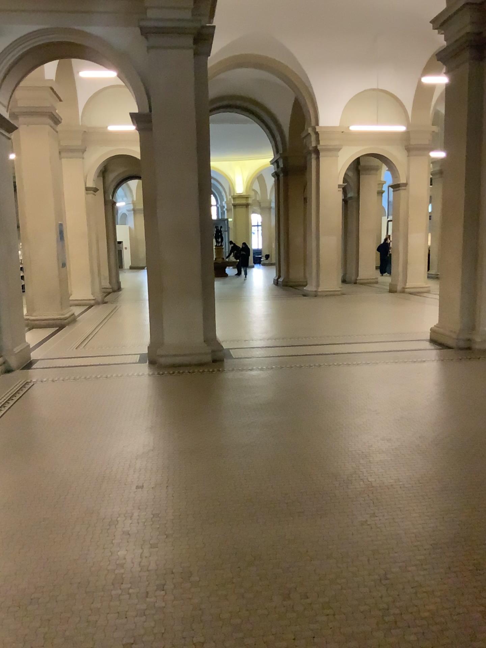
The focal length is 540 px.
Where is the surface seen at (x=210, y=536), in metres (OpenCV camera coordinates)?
(-0.17, 1.16, 2.84)

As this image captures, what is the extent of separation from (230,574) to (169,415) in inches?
92.7

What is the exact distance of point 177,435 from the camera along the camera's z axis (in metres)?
4.30

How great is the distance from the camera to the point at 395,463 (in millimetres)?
3695

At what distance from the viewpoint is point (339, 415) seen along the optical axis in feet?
15.4

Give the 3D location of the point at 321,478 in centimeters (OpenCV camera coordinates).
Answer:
(52, 105, 350)

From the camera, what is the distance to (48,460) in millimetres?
3863

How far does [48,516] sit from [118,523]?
17.5 inches

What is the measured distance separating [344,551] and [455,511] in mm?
794

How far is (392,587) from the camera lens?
2402 mm

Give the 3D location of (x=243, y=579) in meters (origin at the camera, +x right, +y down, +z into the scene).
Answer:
(0.00, 1.21, 2.48)

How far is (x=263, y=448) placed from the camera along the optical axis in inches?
158

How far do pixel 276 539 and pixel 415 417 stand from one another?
7.21ft

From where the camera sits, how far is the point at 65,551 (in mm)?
2721

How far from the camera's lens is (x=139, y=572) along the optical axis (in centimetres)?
254

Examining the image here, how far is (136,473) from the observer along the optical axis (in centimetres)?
363
